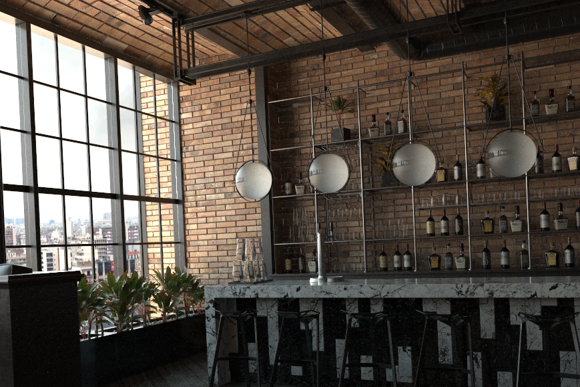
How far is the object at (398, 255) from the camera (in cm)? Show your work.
Edges: (397, 244), (397, 270)
Physical span: about 29.4 cm
Apparent span = 270 - 244 = 26 px
Focal length: about 590 px
Distance from the camera = focal length * physical span / apparent span = 590 * 29.4 / 26 = 667.2 cm
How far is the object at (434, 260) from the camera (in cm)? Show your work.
Edges: (433, 246), (433, 270)
Physical span: about 26.5 cm
Apparent span = 270 - 246 = 24 px
Distance from the camera = focal length * physical span / apparent span = 590 * 26.5 / 24 = 651.5 cm
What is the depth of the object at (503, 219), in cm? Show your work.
Edges: (503, 206), (503, 233)
Physical span: about 28.1 cm
Apparent span = 233 - 206 = 27 px
Distance from the camera = focal length * physical span / apparent span = 590 * 28.1 / 27 = 614.0 cm
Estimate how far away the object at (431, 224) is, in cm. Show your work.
Edges: (430, 210), (431, 236)
Physical span: about 28.6 cm
Apparent span = sqrt((431 - 430)^2 + (236 - 210)^2) = 26 px
Distance from the camera = focal length * physical span / apparent span = 590 * 28.6 / 26 = 649.0 cm
